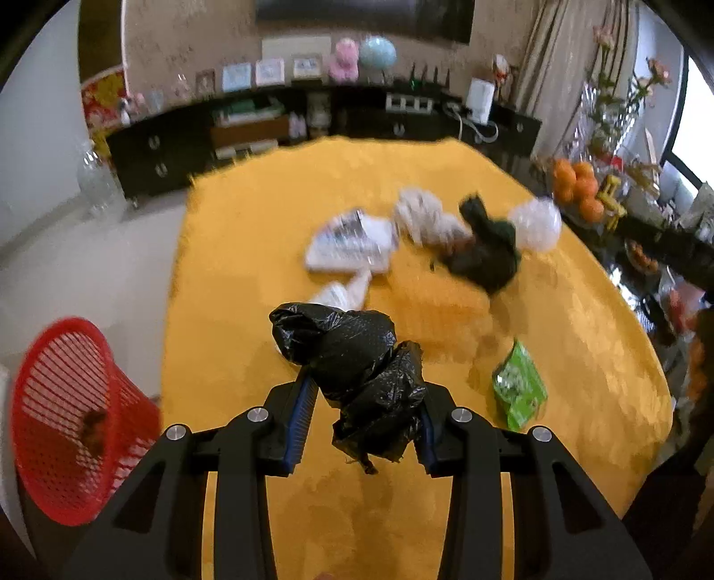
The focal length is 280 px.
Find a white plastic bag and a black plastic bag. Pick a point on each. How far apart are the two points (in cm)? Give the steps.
White plastic bag: pixel (536, 220), depth ≈ 25.1 cm
Black plastic bag: pixel (365, 377), depth ≈ 9.3 cm
Offset in the image plane ≈ 22.6 cm
Depth offset = 25.1 − 9.3 = 15.8 cm
Distance = √(offset in the image plane² + depth offset²) = √(22.6² + 15.8²) = 27.6 cm
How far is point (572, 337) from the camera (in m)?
0.215
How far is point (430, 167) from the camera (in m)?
0.423
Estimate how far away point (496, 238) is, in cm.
19.4
